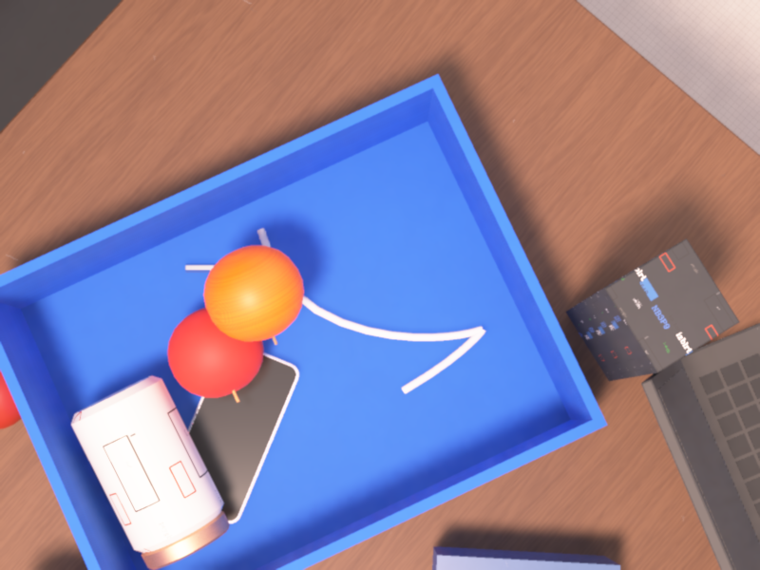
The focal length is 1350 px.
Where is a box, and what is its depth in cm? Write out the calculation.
Location: (653, 314)
Endpoints: (626, 274), (679, 359)
Size in the image = √((679 - 626)² + (359 - 274)²) = 100 px
True size ≈ 7.0 cm
Distance = focal length · true size / size in the image = 1350 · 7.0 / 100 = 94.5 cm
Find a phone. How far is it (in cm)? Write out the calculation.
Location: (242, 431)
Endpoints: (193, 415), (269, 447)
Size in the image = √((269 - 193)² + (447 - 415)²) = 82 px
True size ≈ 6.9 cm
Distance = focal length · true size / size in the image = 1350 · 6.9 / 82 = 113.6 cm
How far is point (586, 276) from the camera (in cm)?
115.5
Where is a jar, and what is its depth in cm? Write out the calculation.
Location: (151, 472)
Endpoints: (112, 394), (192, 553)
Size in the image = √((192 - 112)² + (553 - 394)²) = 178 px
True size ≈ 13.8 cm
Distance = focal length · true size / size in the image = 1350 · 13.8 / 178 = 104.7 cm
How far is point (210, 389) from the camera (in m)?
1.07
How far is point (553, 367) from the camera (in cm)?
109.9
